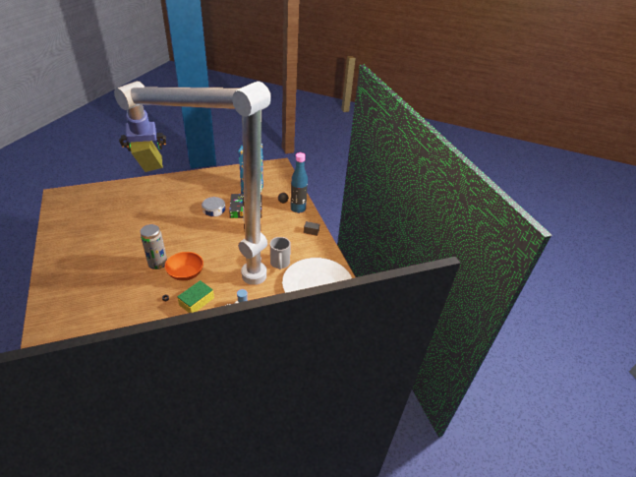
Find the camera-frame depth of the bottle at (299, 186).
about 5.4 feet
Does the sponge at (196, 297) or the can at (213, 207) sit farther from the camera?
the can
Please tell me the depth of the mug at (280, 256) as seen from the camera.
about 4.7 feet
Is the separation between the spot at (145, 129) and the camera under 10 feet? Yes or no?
yes
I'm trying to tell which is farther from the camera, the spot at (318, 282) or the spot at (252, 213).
the spot at (318, 282)
